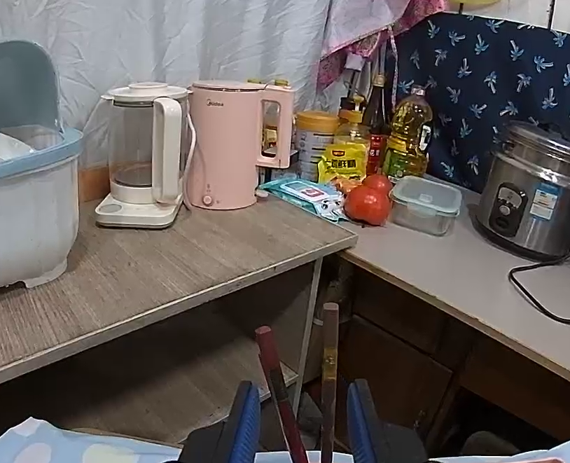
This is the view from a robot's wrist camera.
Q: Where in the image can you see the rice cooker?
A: (x=540, y=197)
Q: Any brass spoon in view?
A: No
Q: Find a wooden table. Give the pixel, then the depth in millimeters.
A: (x=134, y=288), 535 mm
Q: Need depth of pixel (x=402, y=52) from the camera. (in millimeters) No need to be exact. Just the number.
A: 1230
